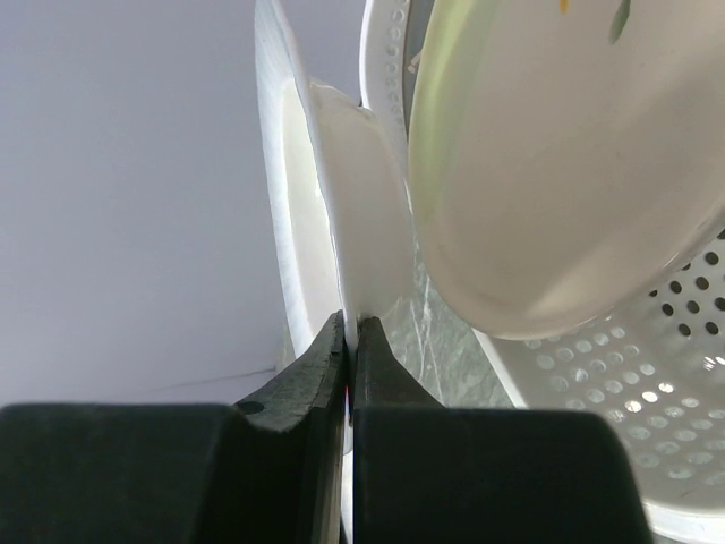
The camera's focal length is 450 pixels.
Does the camera see point x=517, y=295 from a shorter distance than point x=74, y=28? Reply YES or NO. -> YES
How far is point x=263, y=399 from me, looking through this camera, in inches? Reply in plain English. -> I'd estimate 3.1 inches.
Distance of point x=236, y=104 from the lens, in inches? Reply in plain English. -> The depth is 20.6 inches.
please estimate depth for point x=28, y=270
Answer in inches. Reply in plain English. -> The camera is 24.6 inches from point x=28, y=270.
nearer the camera? point x=455, y=269 or point x=616, y=181
Reply in plain English. -> Looks like point x=616, y=181.
Give me the direct distance from point x=74, y=28 to point x=28, y=270. Answer in inches. Reply in plain English. -> The distance is about 15.0 inches.
